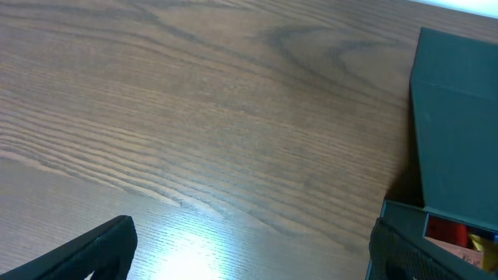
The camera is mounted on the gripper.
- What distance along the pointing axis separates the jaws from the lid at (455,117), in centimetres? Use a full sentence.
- Only counting the approach direction, the lid at (455,117) is forward of the fingertip plane by 22.3 cm.
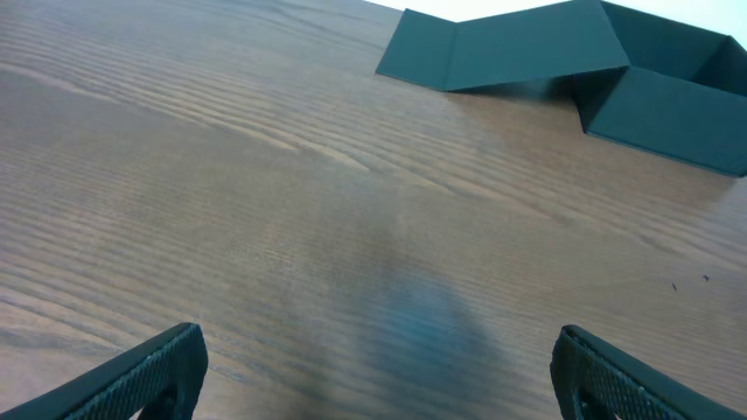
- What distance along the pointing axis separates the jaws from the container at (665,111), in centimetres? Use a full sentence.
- Only counting the approach direction, the container at (665,111) is forward of the fingertip plane by 31.4 cm.
